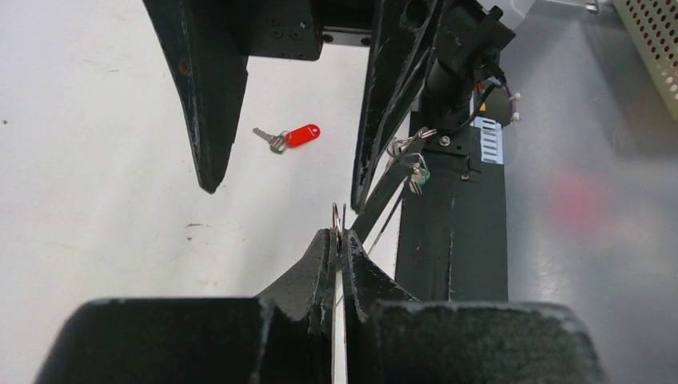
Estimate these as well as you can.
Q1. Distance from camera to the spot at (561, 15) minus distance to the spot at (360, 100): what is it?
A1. approx. 10.4 cm

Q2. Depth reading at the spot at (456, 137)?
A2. approx. 45.4 cm

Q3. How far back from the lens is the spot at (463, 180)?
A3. approx. 43.2 cm

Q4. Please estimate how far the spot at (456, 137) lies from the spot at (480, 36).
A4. approx. 13.5 cm

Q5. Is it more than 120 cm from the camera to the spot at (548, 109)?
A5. nope

